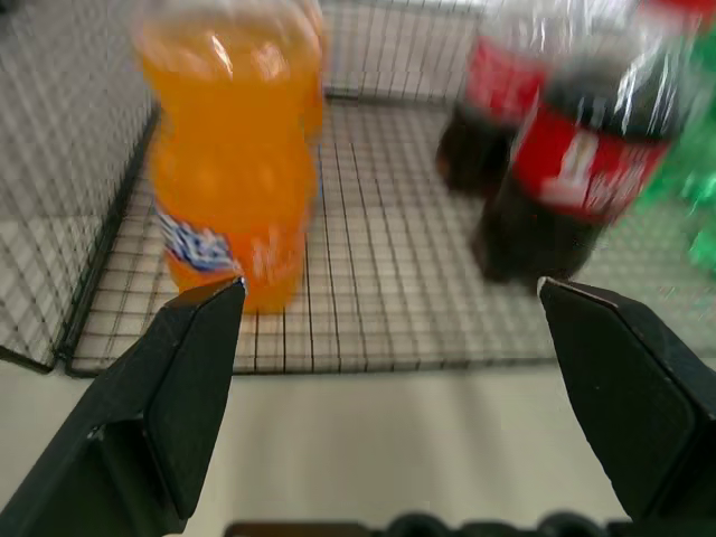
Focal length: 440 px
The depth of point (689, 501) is 63 millimetres.
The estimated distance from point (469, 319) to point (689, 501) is 187 millimetres.
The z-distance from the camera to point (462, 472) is 193 millimetres.
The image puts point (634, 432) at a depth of 71 millimetres.
